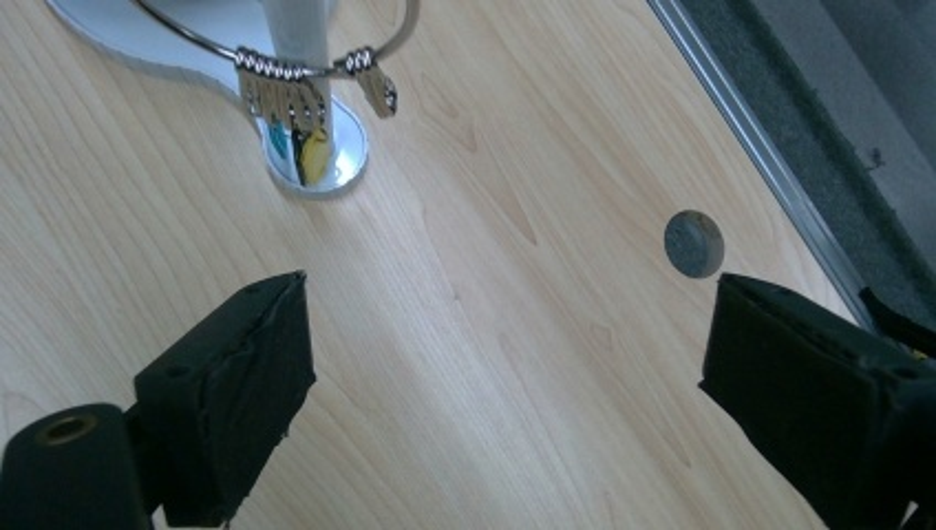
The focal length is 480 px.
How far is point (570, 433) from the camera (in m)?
0.294
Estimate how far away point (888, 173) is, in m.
1.200
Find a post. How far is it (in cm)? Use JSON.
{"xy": [296, 27], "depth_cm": 16.6}
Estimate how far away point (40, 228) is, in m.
0.244
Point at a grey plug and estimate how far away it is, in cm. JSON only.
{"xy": [694, 241], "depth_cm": 34.2}
